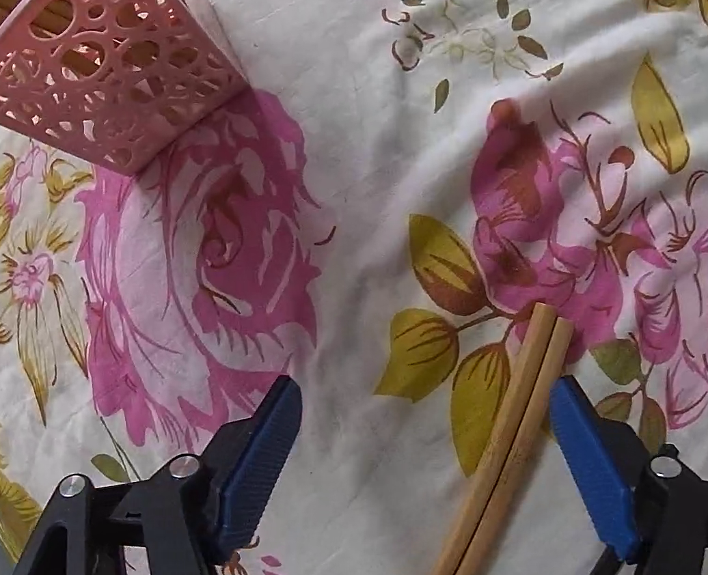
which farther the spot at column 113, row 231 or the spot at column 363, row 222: The spot at column 113, row 231.
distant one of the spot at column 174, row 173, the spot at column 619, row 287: The spot at column 174, row 173.
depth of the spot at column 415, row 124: 141 mm.
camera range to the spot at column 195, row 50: 123 mm.
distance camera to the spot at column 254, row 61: 157 mm.
